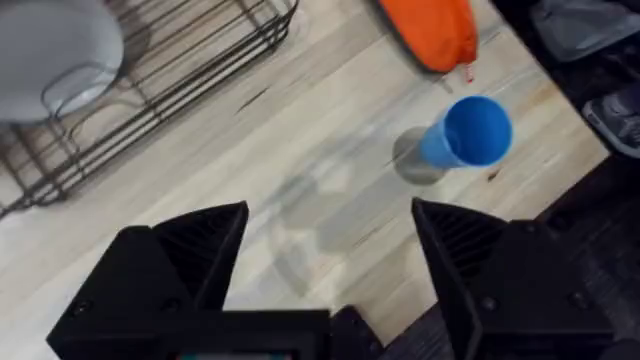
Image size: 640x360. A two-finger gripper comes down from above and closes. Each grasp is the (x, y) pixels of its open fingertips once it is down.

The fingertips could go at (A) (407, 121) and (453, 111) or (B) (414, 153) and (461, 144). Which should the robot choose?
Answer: B

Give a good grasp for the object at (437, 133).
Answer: [[426, 114], [455, 179]]

